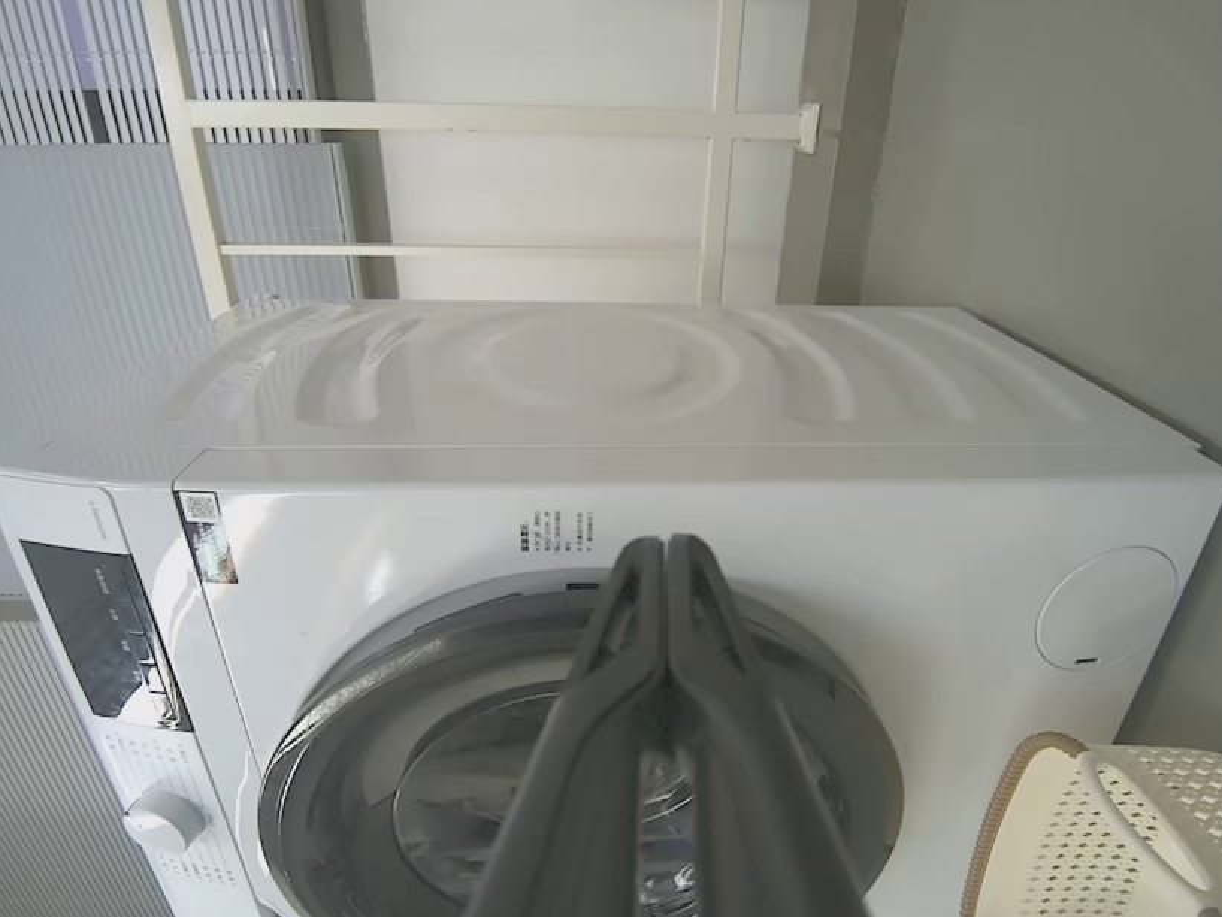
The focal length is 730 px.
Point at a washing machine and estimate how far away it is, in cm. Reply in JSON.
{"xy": [321, 524], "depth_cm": 40.3}
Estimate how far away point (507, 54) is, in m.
1.011
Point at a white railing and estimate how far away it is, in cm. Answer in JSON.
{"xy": [720, 124], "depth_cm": 105.4}
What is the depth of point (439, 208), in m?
1.077
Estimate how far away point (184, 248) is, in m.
1.022
